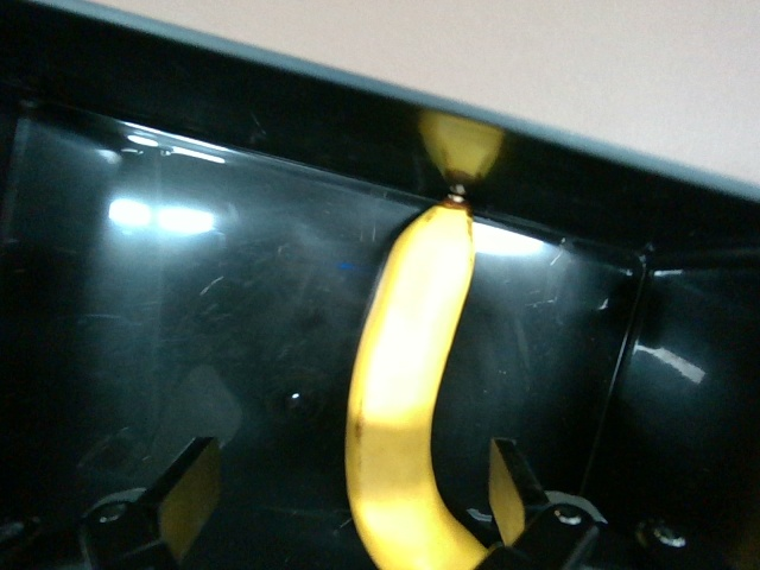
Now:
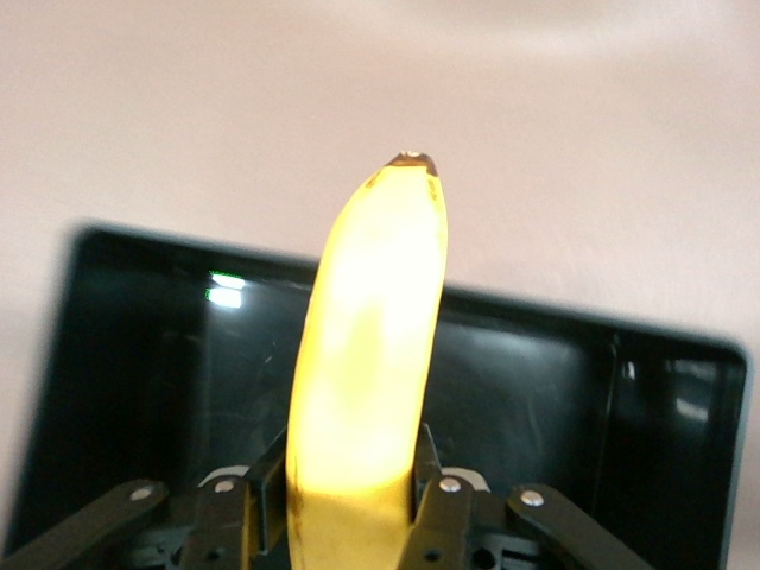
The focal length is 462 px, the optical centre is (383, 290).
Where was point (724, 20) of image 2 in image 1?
out of view
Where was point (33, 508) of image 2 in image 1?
out of view
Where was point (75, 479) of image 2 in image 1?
out of view
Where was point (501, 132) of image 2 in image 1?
out of view
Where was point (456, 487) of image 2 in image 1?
on the gripper
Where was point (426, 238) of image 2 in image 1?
moved
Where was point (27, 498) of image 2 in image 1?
out of view
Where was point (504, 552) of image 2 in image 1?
on the gripper
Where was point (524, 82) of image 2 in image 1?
out of view
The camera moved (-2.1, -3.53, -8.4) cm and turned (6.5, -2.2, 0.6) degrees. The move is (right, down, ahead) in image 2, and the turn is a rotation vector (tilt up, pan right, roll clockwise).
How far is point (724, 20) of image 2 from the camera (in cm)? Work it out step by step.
In image 1: out of view, so can't triangulate
Depth ≈ 32.1 cm
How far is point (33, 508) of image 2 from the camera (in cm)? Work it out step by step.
In image 1: out of view, so can't triangulate
Depth ≈ 21.7 cm
